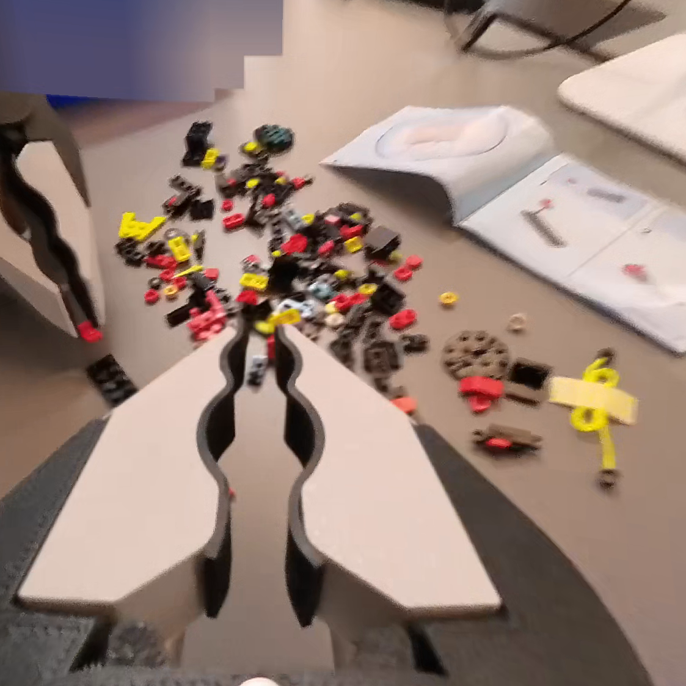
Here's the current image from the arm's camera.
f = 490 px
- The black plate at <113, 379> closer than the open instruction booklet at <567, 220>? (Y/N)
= Y
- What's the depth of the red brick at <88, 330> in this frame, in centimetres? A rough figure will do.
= 24
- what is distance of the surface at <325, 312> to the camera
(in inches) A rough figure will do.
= 11
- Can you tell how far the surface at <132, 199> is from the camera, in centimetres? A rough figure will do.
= 34
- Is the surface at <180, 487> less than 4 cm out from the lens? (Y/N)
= N
